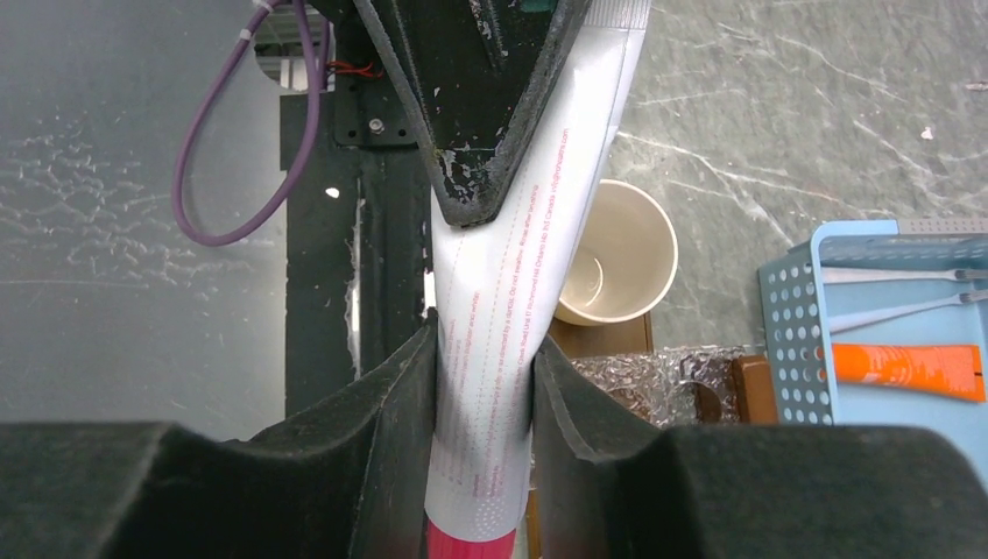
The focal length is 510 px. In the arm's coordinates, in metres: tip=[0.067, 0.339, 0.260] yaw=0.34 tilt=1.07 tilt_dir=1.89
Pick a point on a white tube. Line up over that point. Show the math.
White tube: at (502, 261)
Spot straight below the gripper: (483, 340)
Gap right in the image: about 0.003 m
Gap up in the image: about 0.016 m
Image right, in the arm's axes = (cos(yaw), sin(yaw)) = (cos(0.34), sin(0.34)) = (0.943, 0.333)
Image up, in the arm's axes = (-sin(yaw), cos(yaw)) = (-0.333, 0.943)
Move = gap right * image right + gap up * image up = 0.003 * (0.943, 0.333) + 0.016 * (-0.333, 0.943) = (-0.002, 0.016) m
Target = tip + move = (0.067, 0.339) + (-0.002, 0.016) = (0.065, 0.355) m
Length of the move = sqrt((-0.002)^2 + 0.016^2) = 0.016 m
Lined up before moving (within 0.02 m)? 0.016 < 0.02, so yes
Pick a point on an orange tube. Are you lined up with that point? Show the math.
Orange tube: at (938, 369)
Spot straight below the gripper: (483, 340)
Gap right in the image: about 0.357 m
Gap up in the image: about -0.003 m
Image right, in the arm's axes = (cos(yaw), sin(yaw)) = (cos(0.34), sin(0.34)) = (0.943, 0.333)
Image up, in the arm's axes = (-sin(yaw), cos(yaw)) = (-0.333, 0.943)
Move = gap right * image right + gap up * image up = 0.357 * (0.943, 0.333) + (-0.003) * (-0.333, 0.943) = (0.338, 0.116) m
Target = tip + move = (0.067, 0.339) + (0.338, 0.116) = (0.405, 0.455) m
Length of the move = sqrt(0.338^2 + 0.116^2) = 0.357 m
Lined up (within 0.02 m)? 0.357 >= 0.02, so no
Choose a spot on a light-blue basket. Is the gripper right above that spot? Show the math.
Light-blue basket: at (907, 243)
Spot straight below the gripper: (483, 340)
Gap right in the image: about 0.313 m
Gap up in the image: about 0.088 m
Image right, in the arm's axes = (cos(yaw), sin(yaw)) = (cos(0.34), sin(0.34)) = (0.943, 0.333)
Image up, in the arm's axes = (-sin(yaw), cos(yaw)) = (-0.333, 0.943)
Move = gap right * image right + gap up * image up = 0.313 * (0.943, 0.333) + 0.088 * (-0.333, 0.943) = (0.266, 0.187) m
Target = tip + move = (0.067, 0.339) + (0.266, 0.187) = (0.333, 0.526) m
Length of the move = sqrt(0.266^2 + 0.187^2) = 0.325 m
Lined up (within 0.02 m)? 0.325 >= 0.02, so no
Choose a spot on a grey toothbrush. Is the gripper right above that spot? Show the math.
Grey toothbrush: at (852, 320)
Spot straight below the gripper: (483, 340)
Gap right in the image: about 0.300 m
Gap up in the image: about 0.036 m
Image right, in the arm's axes = (cos(yaw), sin(yaw)) = (cos(0.34), sin(0.34)) = (0.943, 0.333)
Image up, in the arm's axes = (-sin(yaw), cos(yaw)) = (-0.333, 0.943)
Move = gap right * image right + gap up * image up = 0.300 * (0.943, 0.333) + 0.036 * (-0.333, 0.943) = (0.271, 0.134) m
Target = tip + move = (0.067, 0.339) + (0.271, 0.134) = (0.338, 0.473) m
Length of the move = sqrt(0.271^2 + 0.134^2) = 0.302 m
Lined up (within 0.02 m)? 0.302 >= 0.02, so no
